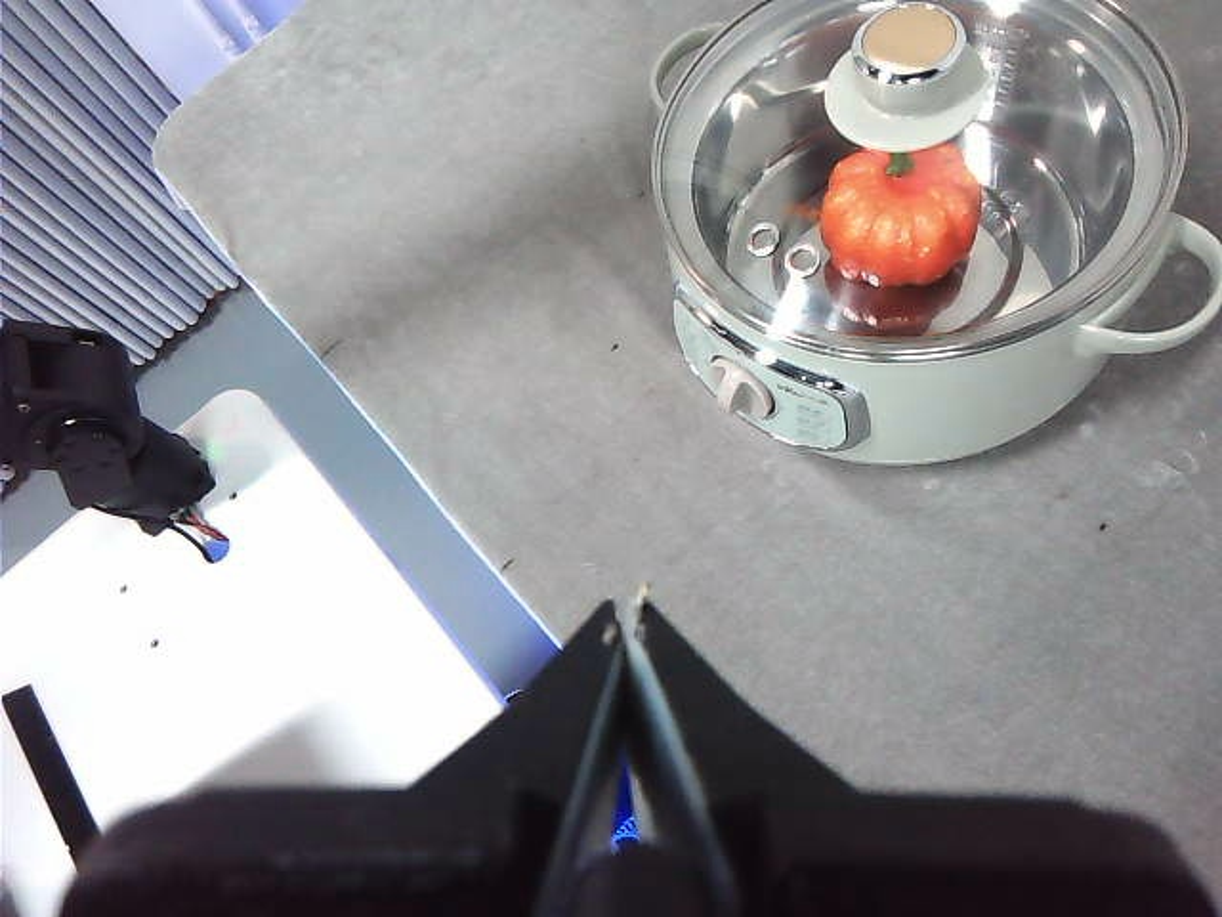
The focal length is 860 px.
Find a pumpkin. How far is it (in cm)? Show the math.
Position in the image: (902, 214)
Edges: (817, 223), (979, 212)
Span in the image = √((979 - 817)² + (223 - 212)²) = 162 px
Real span ≈ 8.0 cm
Distance from the camera = focal length × real span / span in the image = 860 × 8.0 / 162 = 42.5 cm
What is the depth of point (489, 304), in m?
0.604
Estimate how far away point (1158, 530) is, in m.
0.447
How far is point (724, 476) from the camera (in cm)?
51.4
